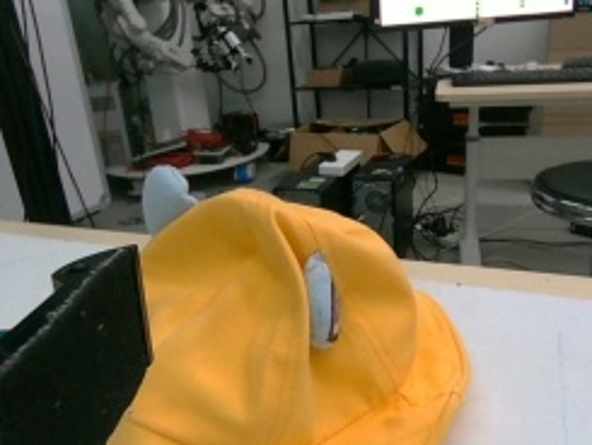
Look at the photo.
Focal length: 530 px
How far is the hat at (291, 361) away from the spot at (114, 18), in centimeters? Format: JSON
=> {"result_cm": 280.5}
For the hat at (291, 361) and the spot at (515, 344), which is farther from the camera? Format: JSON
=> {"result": "spot at (515, 344)"}
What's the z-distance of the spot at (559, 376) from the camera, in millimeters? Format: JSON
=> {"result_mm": 286}
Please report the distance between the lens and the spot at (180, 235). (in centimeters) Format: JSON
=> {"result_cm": 26.8}
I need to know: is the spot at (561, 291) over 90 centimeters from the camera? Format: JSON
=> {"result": false}
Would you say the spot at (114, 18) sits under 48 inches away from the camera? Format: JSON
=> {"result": false}
